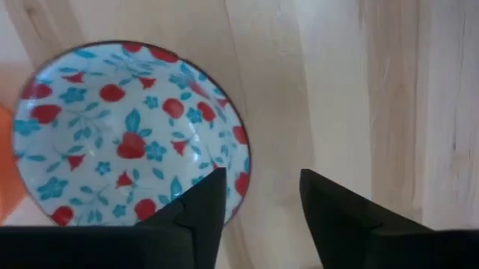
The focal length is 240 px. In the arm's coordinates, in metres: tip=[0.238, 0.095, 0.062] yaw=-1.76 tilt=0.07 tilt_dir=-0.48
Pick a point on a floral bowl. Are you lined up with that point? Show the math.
Floral bowl: pixel (159, 133)
Spot straight below the gripper: (251, 132)
Error right in the image ≈ -0.067 m
Error up in the image ≈ 0.000 m
Image right, in the arm's axes = (cos(yaw), sin(yaw)) = (cos(-1.76), sin(-1.76)) = (-0.188, -0.982)
Image up, in the arm's axes = (-sin(yaw), cos(yaw)) = (0.982, -0.188)
Move = error right × image right + error up × image up = -0.067 × (-0.188, -0.982) + 0.000 × (0.982, -0.188) = (0.013, 0.066) m
New position = tip + move = (0.238, 0.095) + (0.013, 0.066) = (0.251, 0.161) m
Distance to move = √(0.013² + 0.066²) = 0.067 m
Lined up (within 0.02 m)? 0.067 ≥ 0.02, so no
